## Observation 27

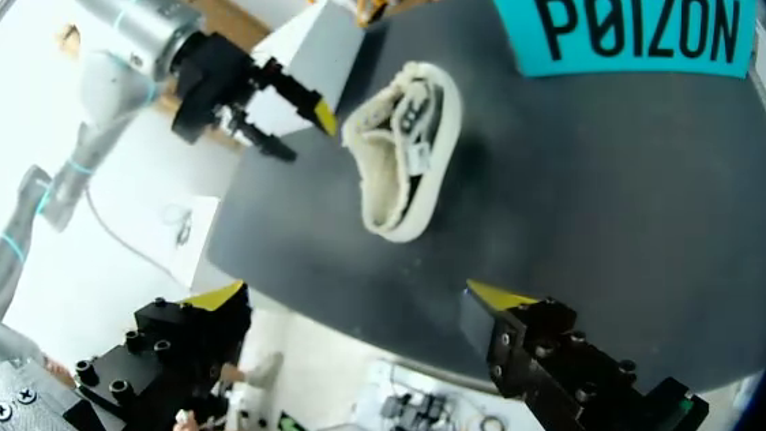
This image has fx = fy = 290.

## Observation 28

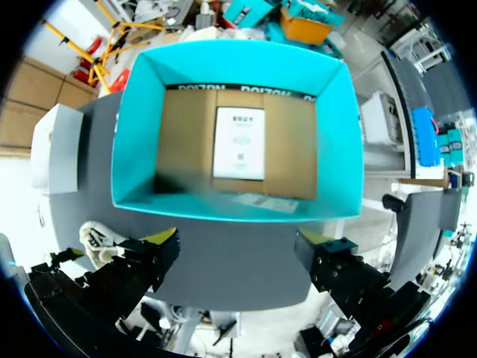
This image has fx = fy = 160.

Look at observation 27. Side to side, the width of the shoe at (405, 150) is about 141mm.
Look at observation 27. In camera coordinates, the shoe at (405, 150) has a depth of 309mm.
